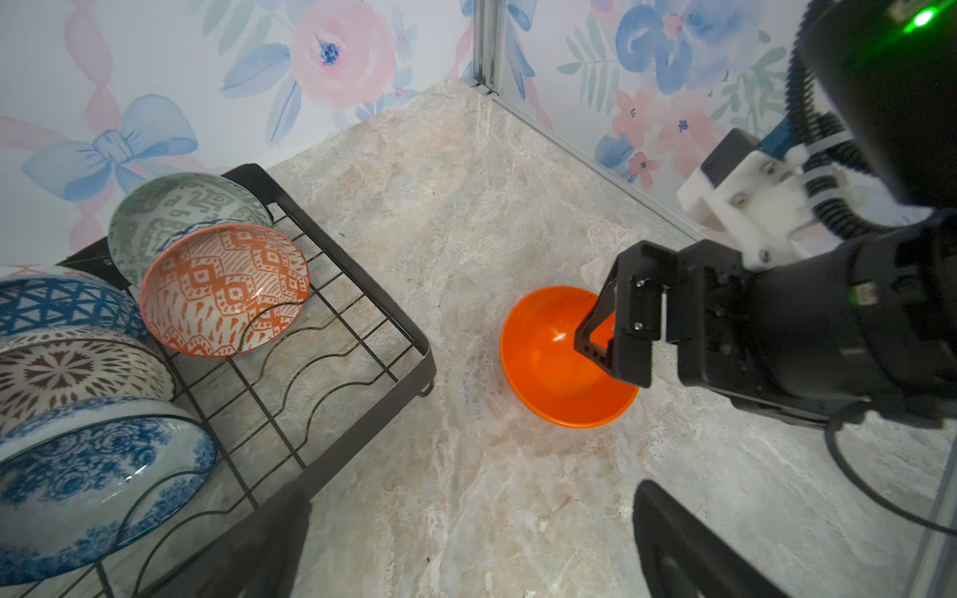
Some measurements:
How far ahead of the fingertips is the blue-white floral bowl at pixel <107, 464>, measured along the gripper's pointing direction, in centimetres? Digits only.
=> 11.2
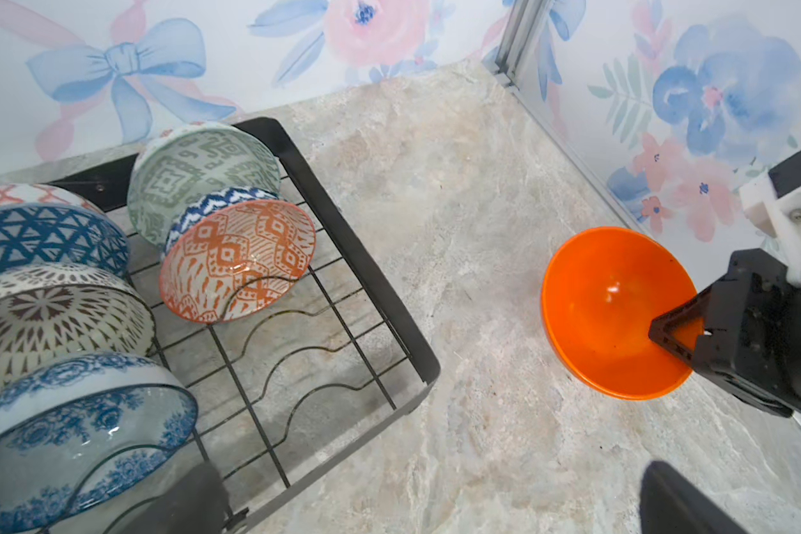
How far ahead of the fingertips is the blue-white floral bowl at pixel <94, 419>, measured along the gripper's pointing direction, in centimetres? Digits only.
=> 15.2
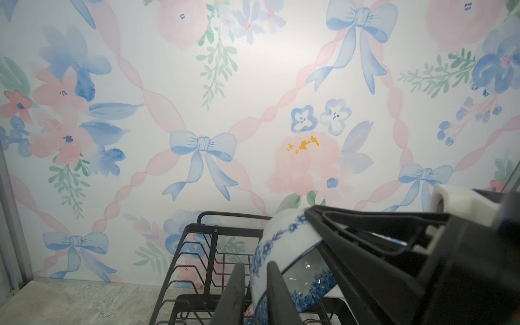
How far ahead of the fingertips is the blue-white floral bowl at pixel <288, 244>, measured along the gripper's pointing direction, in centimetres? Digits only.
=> 2.7
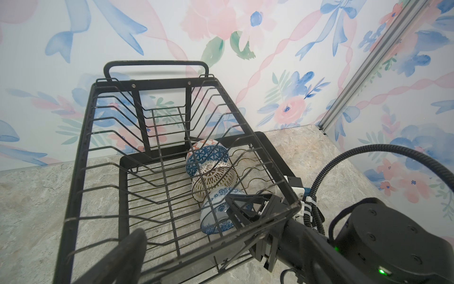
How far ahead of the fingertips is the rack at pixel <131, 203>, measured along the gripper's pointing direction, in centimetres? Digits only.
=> 22.1
